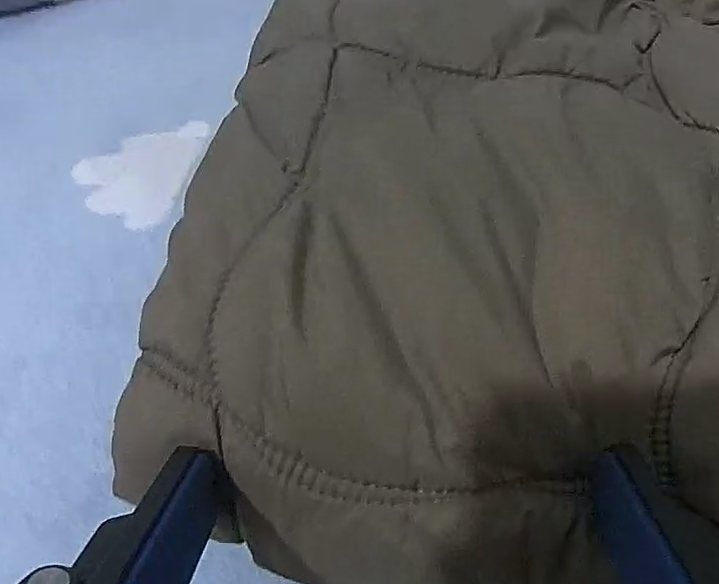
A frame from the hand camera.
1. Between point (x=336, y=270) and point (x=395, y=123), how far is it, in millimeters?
39 mm
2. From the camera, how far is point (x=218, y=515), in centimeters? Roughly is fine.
12 cm
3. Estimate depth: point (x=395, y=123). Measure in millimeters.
137 mm
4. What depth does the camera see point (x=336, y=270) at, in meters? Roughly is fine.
0.12 m
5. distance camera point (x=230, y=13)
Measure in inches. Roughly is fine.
16 in
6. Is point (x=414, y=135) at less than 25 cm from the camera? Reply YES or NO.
YES
